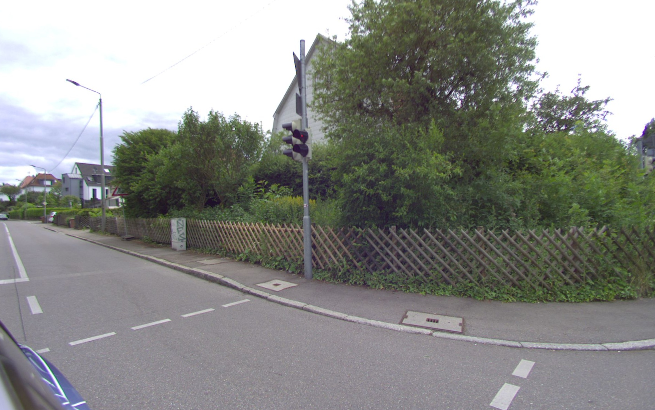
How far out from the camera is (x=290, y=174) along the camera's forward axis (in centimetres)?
1371

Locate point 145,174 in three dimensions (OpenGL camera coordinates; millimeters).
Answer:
(-8032, 1286, -14923)

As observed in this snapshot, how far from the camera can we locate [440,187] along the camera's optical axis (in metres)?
6.15

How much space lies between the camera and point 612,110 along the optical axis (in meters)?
12.8

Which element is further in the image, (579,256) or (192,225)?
(192,225)

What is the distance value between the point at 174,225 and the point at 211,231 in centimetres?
212

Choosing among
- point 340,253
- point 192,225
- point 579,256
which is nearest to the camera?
point 579,256

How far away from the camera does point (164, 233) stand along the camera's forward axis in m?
13.7

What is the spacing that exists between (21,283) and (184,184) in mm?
5865

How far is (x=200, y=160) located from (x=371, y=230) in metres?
9.98

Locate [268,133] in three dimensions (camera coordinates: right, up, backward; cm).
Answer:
(-259, 303, -1483)

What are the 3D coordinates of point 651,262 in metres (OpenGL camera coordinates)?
(5.27, -0.90, -5.66)

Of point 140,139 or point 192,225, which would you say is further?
point 140,139

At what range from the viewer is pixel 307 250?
7390 millimetres

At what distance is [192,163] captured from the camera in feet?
43.5

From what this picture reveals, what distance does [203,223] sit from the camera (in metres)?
11.1

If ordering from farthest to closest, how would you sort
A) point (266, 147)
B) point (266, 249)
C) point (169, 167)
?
point (266, 147) → point (169, 167) → point (266, 249)

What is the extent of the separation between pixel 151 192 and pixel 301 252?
9911mm

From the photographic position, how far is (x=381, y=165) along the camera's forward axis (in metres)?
6.37

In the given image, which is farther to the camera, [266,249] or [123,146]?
[123,146]

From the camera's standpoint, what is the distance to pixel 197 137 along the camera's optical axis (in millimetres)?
11987

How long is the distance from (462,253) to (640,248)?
280 cm

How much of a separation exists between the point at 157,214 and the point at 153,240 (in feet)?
6.18
